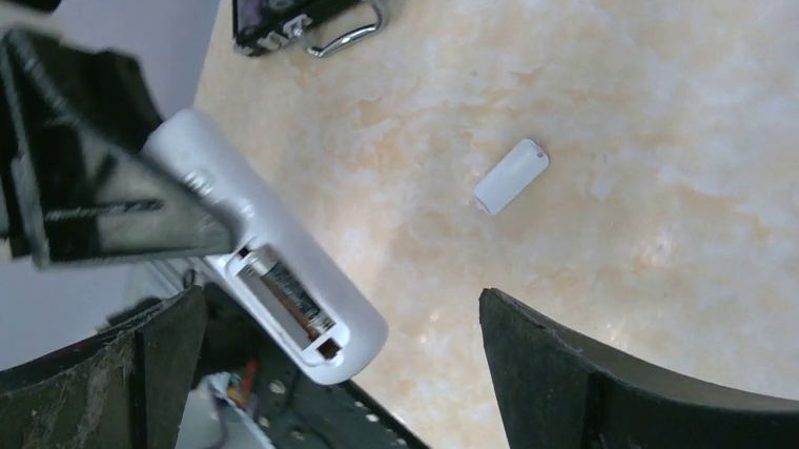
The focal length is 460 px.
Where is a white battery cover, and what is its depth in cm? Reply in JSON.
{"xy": [511, 176], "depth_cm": 34.3}
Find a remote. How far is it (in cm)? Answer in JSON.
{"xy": [270, 267], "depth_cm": 19.7}
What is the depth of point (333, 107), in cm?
47.0
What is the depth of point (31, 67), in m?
0.178
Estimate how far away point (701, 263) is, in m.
0.268
